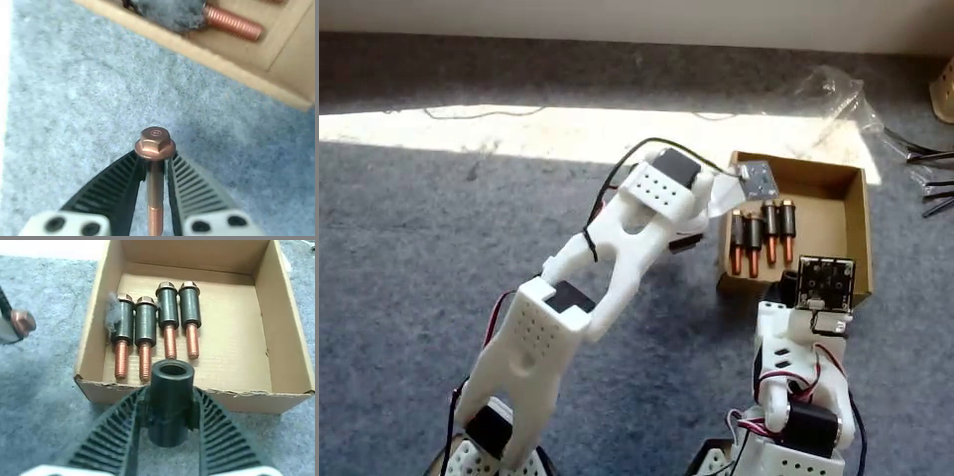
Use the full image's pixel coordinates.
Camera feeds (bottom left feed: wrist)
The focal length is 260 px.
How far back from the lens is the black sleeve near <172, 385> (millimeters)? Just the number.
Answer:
103
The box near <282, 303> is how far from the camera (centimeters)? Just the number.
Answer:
21.5
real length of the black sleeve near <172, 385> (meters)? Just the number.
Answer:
0.038
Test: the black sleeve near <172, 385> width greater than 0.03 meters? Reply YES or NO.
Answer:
NO
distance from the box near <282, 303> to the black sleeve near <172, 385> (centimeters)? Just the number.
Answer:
14.9
